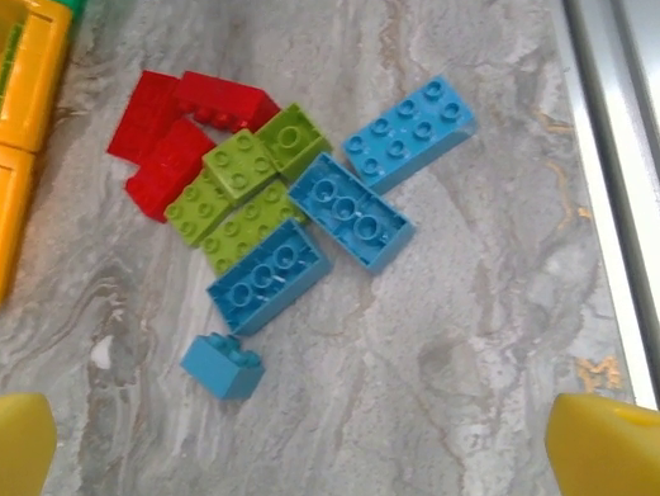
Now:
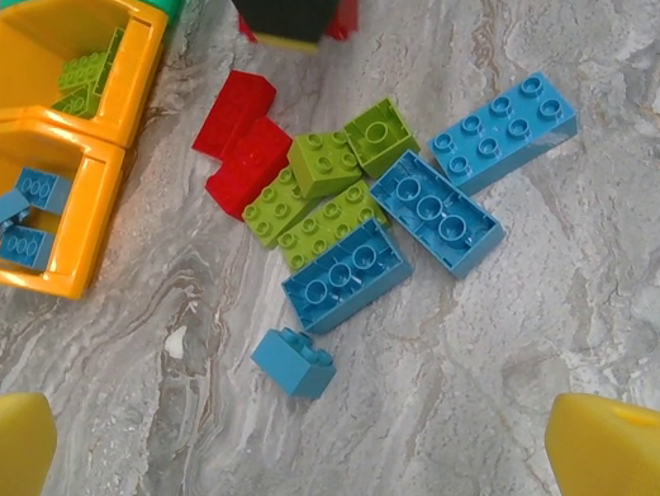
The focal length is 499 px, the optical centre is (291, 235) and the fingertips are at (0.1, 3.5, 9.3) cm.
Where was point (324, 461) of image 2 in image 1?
[259, 458]
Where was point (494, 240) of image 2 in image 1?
[406, 237]
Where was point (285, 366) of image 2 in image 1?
[214, 371]
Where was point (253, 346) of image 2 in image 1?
[182, 352]
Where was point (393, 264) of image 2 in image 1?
[313, 261]
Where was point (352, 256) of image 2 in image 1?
[274, 257]
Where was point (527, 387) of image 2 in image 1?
[440, 372]
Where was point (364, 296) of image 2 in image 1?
[287, 295]
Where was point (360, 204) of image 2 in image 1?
[278, 204]
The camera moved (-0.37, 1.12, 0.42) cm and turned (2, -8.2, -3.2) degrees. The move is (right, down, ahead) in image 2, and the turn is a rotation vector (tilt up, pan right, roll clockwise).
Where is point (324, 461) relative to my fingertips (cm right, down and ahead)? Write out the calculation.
Match in image 1: (259, 458)
Lens distortion: small
Without the rotation = (259, 458) rotated by (-2, 8.2, 3.2) degrees = (317, 479)
Disparity in y = 479 - 461 = 18 px
Pixels from centre = 479 - 235 = 244 px
Depth = (focal length * move down - pixels from centre * move ahead) / disparity = (499 * 1.12 - 244 * 0.42) / 18 = (558.88 - 102.48) / 18 = 456.4 / 18 = 25.4 cm
Right of the camera = (x - centre x) * depth / focal length = (324 - 291) * 25.4 / 499 = 1.7 cm
Down from the camera = (y - centre y) * depth / focal length = (461 - 235) * 25.4 / 499 = 11.5 cm
From the fingertips = (right, down, depth) - fingertips = (1.7, 11.5, 25.4) - (0.1, 3.5, 9.3) = (1.6, 8.0, 16.1) cm
Between the fingers? no
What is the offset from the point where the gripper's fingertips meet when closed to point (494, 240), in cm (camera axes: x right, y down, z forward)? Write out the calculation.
Match in image 1: (406, 237)
Lens distortion: small
Without the rotation = (406, 237) rotated by (-2, 8.2, 3.2) degrees = (484, 264)
Disparity in y = 264 - 240 = 24 px
Pixels from centre = 264 - 235 = 29 px
Depth = (focal length * move down - pixels from centre * move ahead) / disparity = (499 * 1.12 - 29 * 0.42) / 24 = (558.88 - 12.18) / 24 = 546.7 / 24 = 22.8 cm
Right of the camera = (x - centre x) * depth / focal length = (494 - 291) * 22.8 / 499 = 9.3 cm
Down from the camera = (y - centre y) * depth / focal length = (240 - 235) * 22.8 / 499 = 0.2 cm
From the fingertips = (right, down, depth) - fingertips = (9.3, 0.2, 22.8) - (0.1, 3.5, 9.3) = (9.2, -3.3, 13.5) cm
Between the fingers? no
